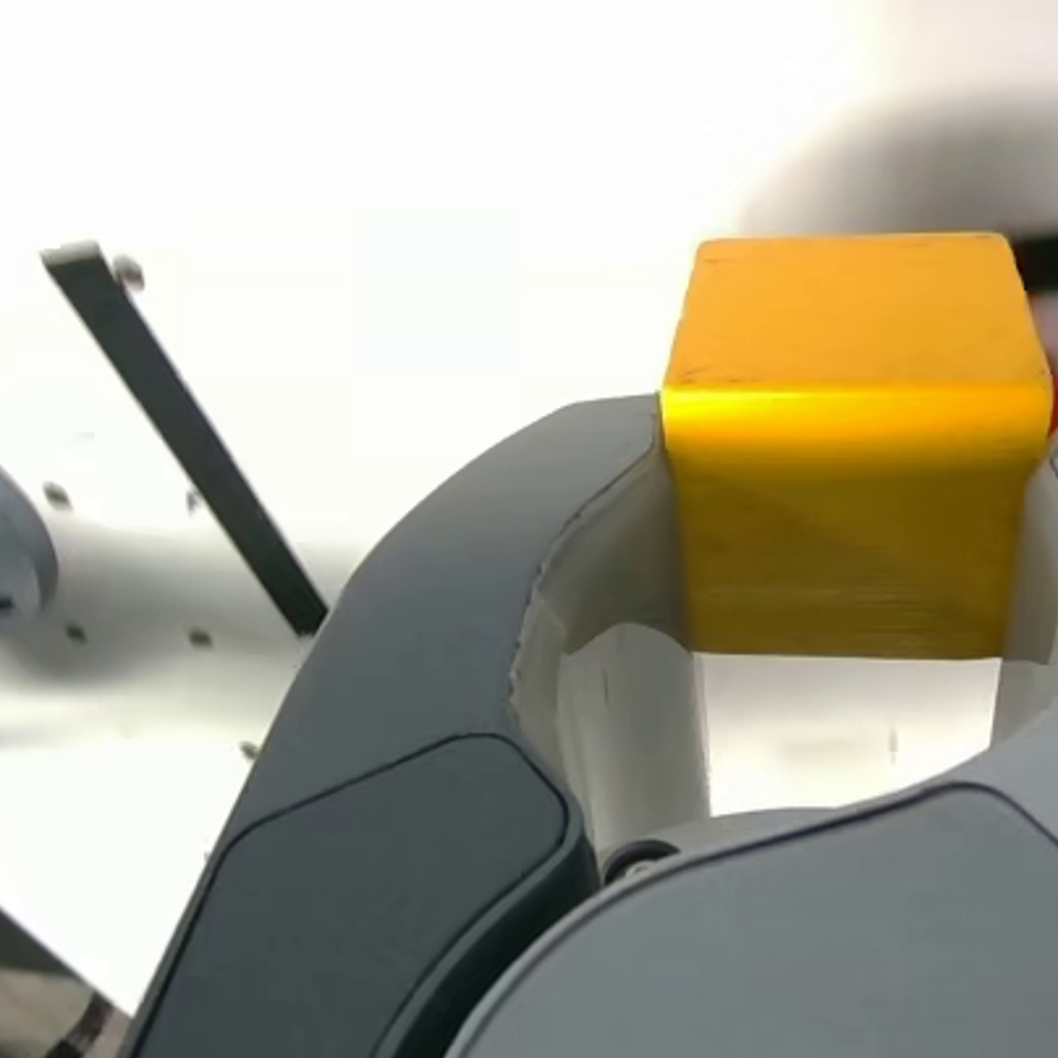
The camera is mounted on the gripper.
First claim: the black strip is nearer the camera than the yellow cube at x=847, y=436. Second claim: the yellow cube at x=847, y=436 is nearer the camera than the black strip. Which is false, the first claim or the second claim? the first claim
On a mirror-reversed display of this view, which side of the black strip would the yellow cube at x=847, y=436 show up on, left or right? left
To start with the rightmost of the two items in the image, which should the arm pick up, the yellow cube at x=847, y=436 or the black strip? the yellow cube
Is it false that the yellow cube at x=847, y=436 is closer to the camera than the black strip? no
